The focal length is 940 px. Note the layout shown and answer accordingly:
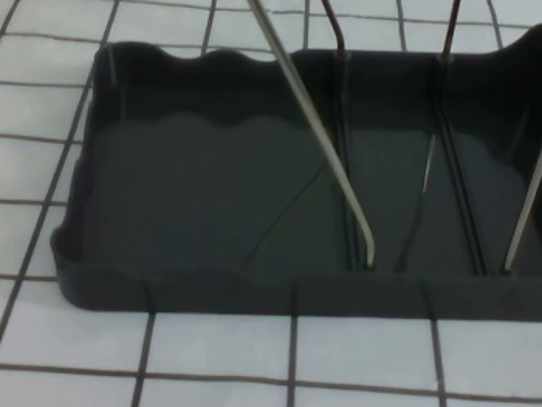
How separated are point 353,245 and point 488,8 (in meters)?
0.20

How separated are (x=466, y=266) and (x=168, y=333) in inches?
4.71

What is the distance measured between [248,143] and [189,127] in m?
0.03

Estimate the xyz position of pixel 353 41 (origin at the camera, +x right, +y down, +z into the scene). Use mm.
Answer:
(42, -82, 477)

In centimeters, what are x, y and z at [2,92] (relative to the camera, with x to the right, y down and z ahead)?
(-12.0, -5.0, 42.6)

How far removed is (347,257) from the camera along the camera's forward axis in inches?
14.30

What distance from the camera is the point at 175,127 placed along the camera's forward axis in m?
0.42

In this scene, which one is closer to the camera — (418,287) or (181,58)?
(418,287)

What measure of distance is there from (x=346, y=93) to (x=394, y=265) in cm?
10.8

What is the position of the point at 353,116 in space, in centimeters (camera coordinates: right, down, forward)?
(3.8, -4.0, 43.0)

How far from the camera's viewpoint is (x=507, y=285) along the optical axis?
0.33 metres

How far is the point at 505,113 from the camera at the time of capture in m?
0.44

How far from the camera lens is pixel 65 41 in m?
0.46

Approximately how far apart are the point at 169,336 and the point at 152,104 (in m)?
0.14

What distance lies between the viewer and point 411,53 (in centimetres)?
43.5

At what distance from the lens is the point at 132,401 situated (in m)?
0.31

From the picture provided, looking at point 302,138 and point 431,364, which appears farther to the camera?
point 302,138

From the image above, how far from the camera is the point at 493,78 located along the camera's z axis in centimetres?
43.9

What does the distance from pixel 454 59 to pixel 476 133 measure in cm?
3.7

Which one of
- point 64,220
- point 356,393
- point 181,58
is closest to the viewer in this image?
point 356,393

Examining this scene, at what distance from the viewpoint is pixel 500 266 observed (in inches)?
14.26

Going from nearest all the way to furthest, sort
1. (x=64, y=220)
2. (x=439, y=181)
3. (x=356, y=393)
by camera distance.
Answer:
1. (x=356, y=393)
2. (x=64, y=220)
3. (x=439, y=181)
